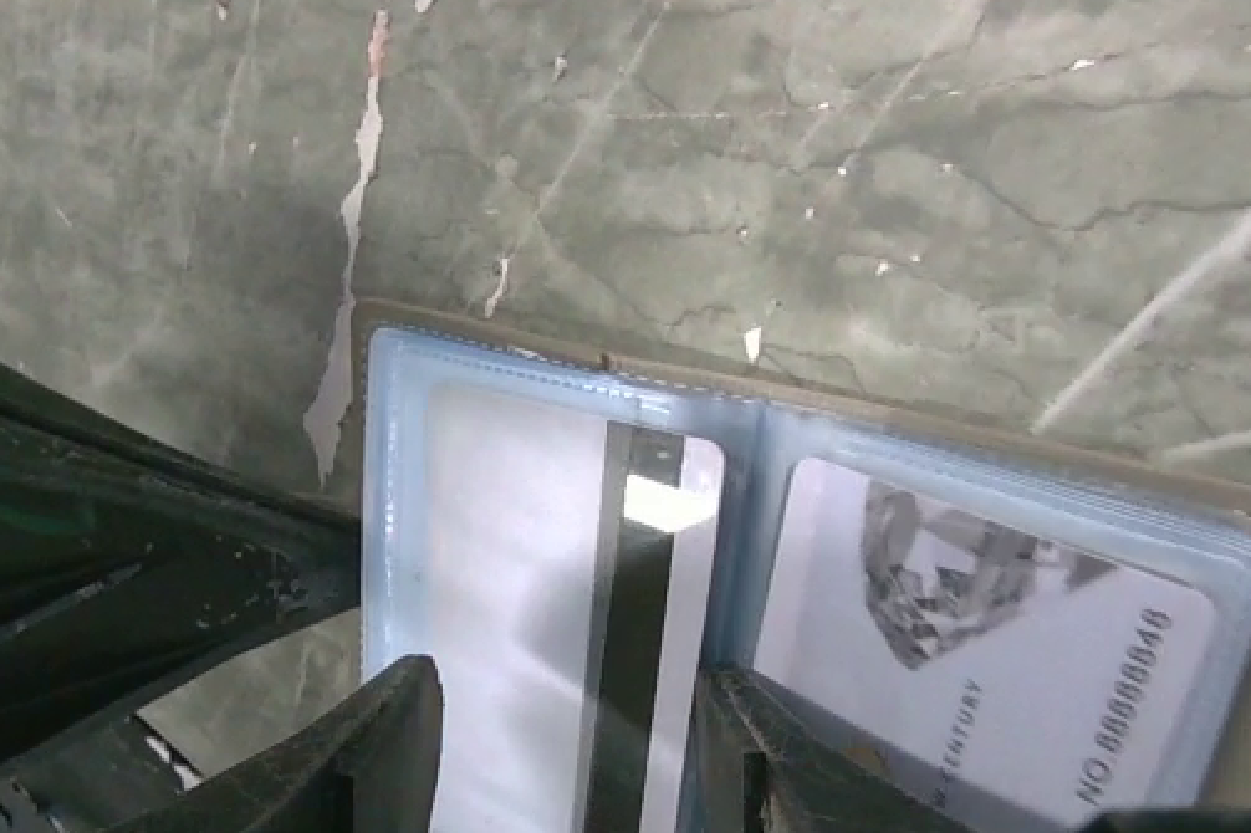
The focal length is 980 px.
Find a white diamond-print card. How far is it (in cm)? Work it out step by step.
Pixel: (1020, 667)
Endpoints: (766, 598), (1173, 738)
Span in the image = √((1173 − 766)² + (738 − 598)²) = 430 px
Actual span ≈ 5.3 cm
Distance = focal length × actual span / span in the image = 980 × 5.3 / 430 = 12.1 cm
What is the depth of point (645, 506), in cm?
14.4
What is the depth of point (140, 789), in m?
0.285
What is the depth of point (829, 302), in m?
0.132
